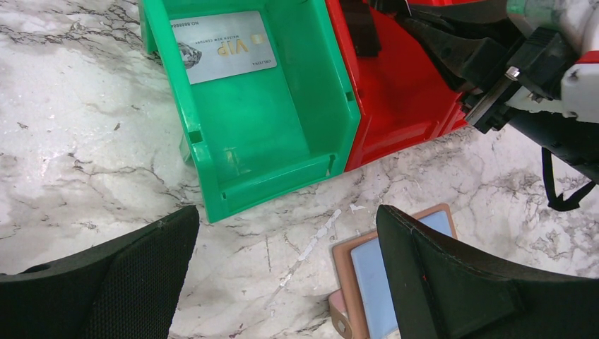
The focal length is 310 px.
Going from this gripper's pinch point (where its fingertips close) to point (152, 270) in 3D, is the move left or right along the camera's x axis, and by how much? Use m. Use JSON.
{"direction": "left", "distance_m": 0.042}

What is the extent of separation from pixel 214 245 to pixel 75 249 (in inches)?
3.76

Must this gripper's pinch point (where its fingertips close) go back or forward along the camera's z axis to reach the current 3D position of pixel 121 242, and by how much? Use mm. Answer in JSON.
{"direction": "back", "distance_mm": 54}

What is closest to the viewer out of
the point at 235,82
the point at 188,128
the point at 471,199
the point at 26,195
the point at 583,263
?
the point at 188,128

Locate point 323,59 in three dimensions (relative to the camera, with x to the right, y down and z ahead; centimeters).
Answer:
(1.5, -8.5, 22.9)

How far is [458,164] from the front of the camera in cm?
37.4

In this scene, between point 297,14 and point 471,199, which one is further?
point 471,199

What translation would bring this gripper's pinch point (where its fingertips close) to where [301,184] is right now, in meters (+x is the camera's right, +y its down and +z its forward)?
(0.006, -0.009, 0.100)

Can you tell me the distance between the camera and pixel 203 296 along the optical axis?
24.4 centimetres

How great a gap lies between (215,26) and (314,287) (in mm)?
249

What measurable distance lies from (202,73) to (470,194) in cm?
33.6

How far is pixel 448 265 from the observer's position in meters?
0.080

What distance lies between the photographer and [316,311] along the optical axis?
28.2 cm

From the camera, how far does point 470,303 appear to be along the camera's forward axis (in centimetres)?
7.0

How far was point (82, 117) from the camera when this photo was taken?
0.723 feet

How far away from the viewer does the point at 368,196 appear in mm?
316

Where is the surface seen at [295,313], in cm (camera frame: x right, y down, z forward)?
(-0.6, 12.6, 27.4)

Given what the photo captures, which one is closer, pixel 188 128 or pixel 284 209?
pixel 188 128

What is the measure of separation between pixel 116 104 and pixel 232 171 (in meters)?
0.100

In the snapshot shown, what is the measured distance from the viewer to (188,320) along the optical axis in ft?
0.781

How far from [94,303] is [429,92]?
306 mm

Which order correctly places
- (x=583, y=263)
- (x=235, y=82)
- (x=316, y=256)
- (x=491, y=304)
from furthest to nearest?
1. (x=583, y=263)
2. (x=316, y=256)
3. (x=235, y=82)
4. (x=491, y=304)

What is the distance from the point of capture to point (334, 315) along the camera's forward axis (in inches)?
11.08

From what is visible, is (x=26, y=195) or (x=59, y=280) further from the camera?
(x=26, y=195)

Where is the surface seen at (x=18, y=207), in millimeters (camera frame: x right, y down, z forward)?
(-189, 23, 202)

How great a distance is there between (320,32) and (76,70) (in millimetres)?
180

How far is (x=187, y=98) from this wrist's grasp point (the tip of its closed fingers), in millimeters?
89
